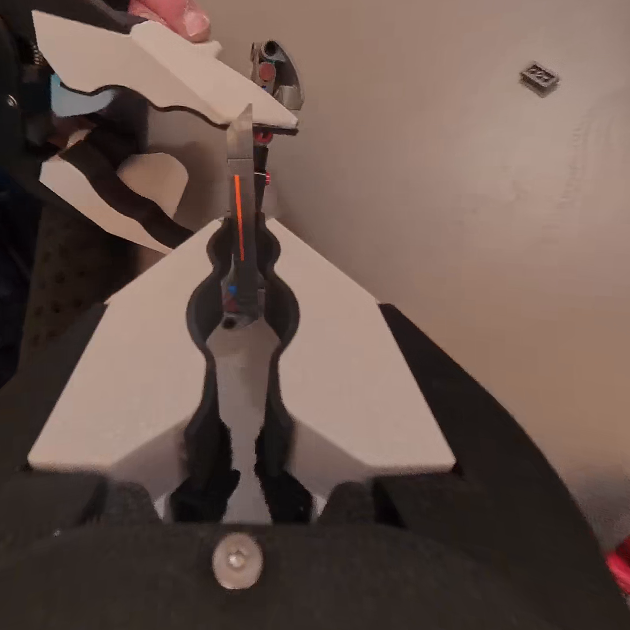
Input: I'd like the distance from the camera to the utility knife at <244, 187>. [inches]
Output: 5.1
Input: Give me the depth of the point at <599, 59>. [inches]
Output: 8.6
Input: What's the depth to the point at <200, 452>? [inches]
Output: 3.0
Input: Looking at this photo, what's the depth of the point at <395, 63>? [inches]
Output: 10.1
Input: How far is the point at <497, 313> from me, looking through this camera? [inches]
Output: 8.3
